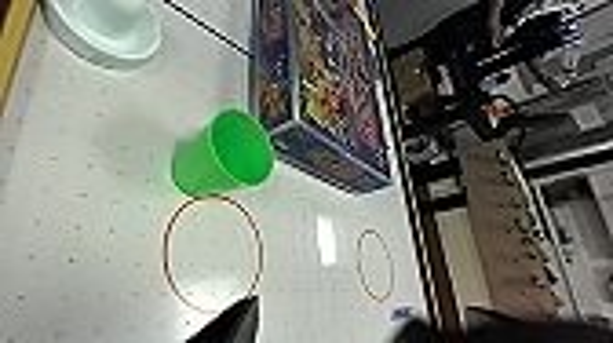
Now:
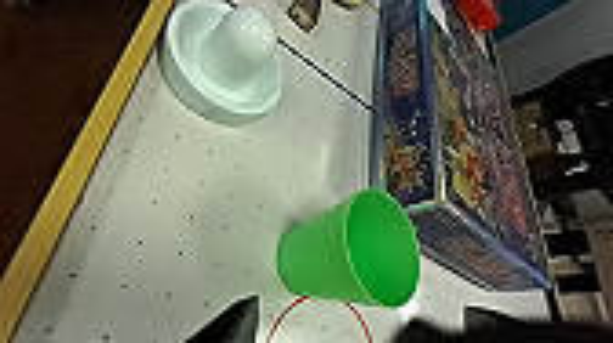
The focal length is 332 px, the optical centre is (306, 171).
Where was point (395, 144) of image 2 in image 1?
[267, 82]
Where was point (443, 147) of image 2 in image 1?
[300, 82]
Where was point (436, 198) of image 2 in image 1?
[292, 119]
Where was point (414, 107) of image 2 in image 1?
[278, 51]
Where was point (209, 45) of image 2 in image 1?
[88, 0]
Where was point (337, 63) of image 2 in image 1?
[216, 15]
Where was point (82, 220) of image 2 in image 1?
[0, 143]
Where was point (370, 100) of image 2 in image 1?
[247, 47]
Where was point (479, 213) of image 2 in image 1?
[330, 130]
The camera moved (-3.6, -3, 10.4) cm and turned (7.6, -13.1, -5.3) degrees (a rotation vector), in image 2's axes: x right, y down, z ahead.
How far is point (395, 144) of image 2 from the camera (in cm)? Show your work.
Same point in image 1: (267, 82)
Lens distortion: small
Without the rotation = (267, 82) rotated by (-7.6, 13.1, 5.3) degrees = (349, 128)
Shift in x = 349 - 395 = -46 px
Pixels from centre = 349 - 306 = 43 px
Depth = (focal length * move right - pixels from centre * move ahead) / shift = (332 * (-3.6) - 43 * 10.4) / (-46) = (-1195.2 - 447.2) / (-46) = -1642.4 / (-46) = 35.7 cm
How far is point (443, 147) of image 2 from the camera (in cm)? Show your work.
Same point in image 1: (300, 82)
Lens distortion: small
Without the rotation = (300, 82) rotated by (-7.6, 13.1, 5.3) degrees = (382, 130)
Shift in x = 382 - 443 = -61 px
Pixels from centre = 382 - 306 = 76 px
Depth = (focal length * move right - pixels from centre * move ahead) / shift = (332 * (-3.6) - 76 * 10.4) / (-61) = (-1195.2 - 790.4) / (-61) = -1985.6 / (-61) = 32.6 cm
